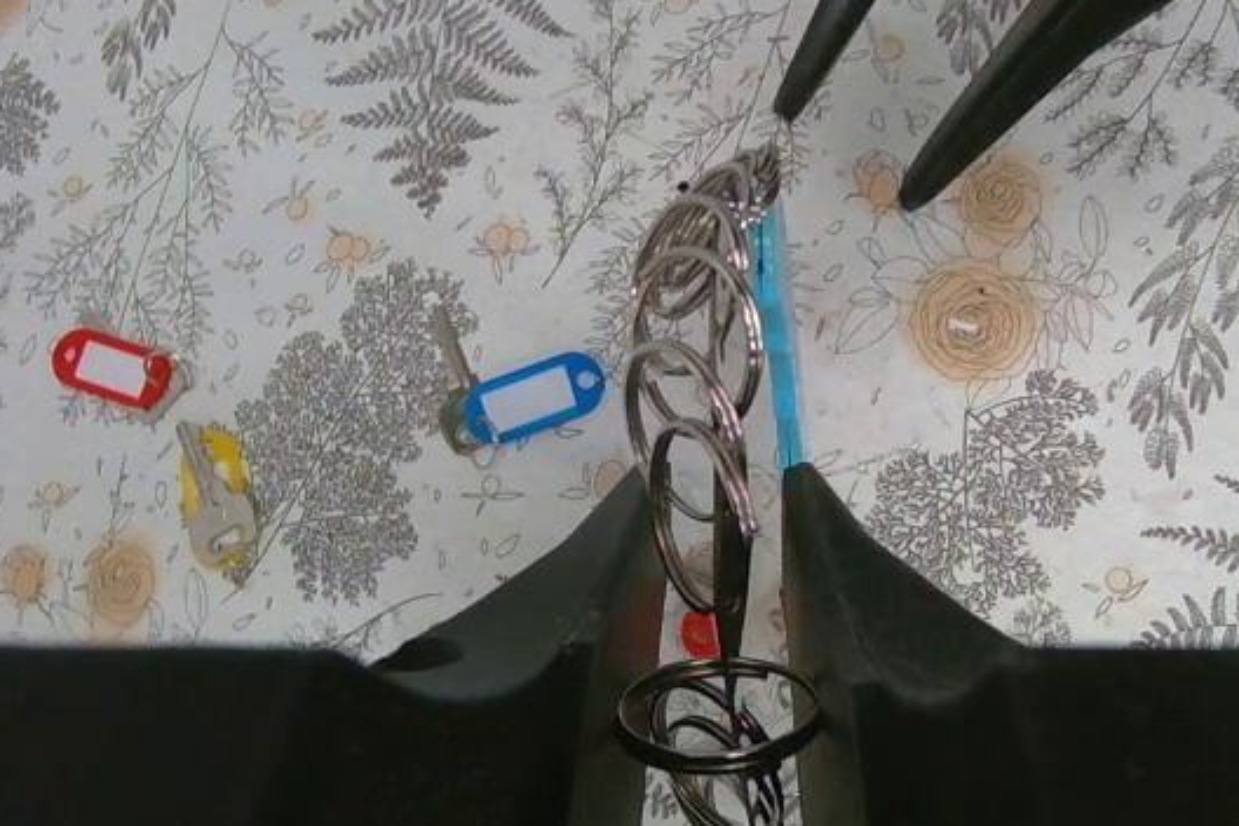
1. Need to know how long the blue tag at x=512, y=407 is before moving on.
The estimate for the length of the blue tag at x=512, y=407 is 49 millimeters.
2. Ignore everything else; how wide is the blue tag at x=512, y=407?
Side to side, the width of the blue tag at x=512, y=407 is about 23 millimeters.
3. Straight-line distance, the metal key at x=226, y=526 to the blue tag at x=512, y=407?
Between the metal key at x=226, y=526 and the blue tag at x=512, y=407, the distance is 110 millimeters.
